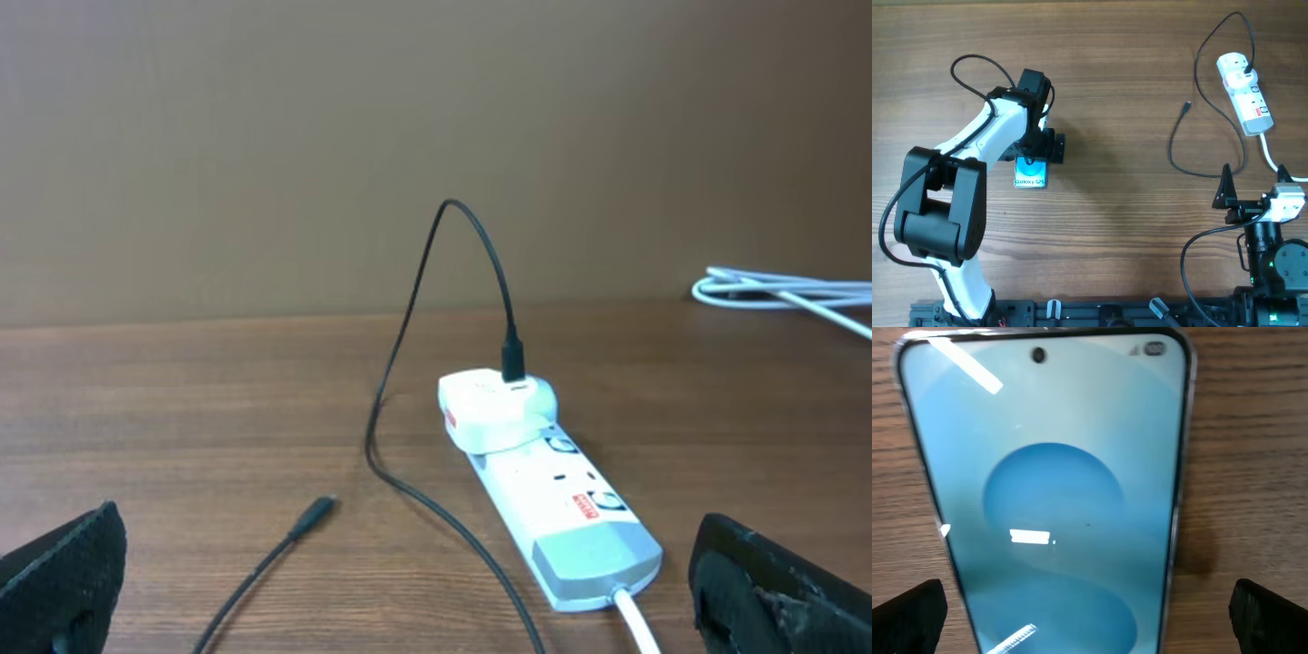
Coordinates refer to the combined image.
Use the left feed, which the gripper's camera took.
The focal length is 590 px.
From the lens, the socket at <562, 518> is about 32 cm away.
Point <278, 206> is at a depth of 58 cm.
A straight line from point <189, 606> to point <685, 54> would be 58 cm long.
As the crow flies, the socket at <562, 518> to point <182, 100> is 49 cm.
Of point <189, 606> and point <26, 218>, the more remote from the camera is point <26, 218>.
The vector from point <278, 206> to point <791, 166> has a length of 51 cm.
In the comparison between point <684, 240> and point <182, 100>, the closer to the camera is point <182, 100>.
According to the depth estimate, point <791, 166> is 59 cm from the camera.
